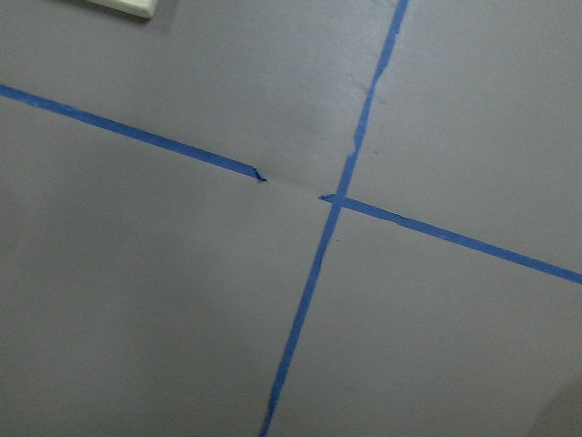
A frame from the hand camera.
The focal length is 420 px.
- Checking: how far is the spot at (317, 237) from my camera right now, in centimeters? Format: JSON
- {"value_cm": 40.6}
